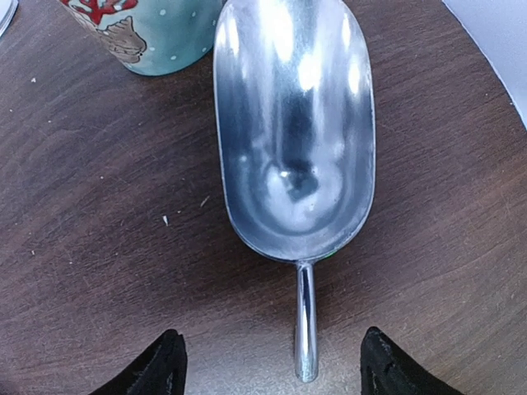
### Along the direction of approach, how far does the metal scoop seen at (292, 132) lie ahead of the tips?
3.9 centimeters

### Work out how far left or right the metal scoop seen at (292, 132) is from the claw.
0.8 centimeters to the right

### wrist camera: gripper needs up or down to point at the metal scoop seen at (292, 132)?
Up

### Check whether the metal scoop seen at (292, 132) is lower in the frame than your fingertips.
No

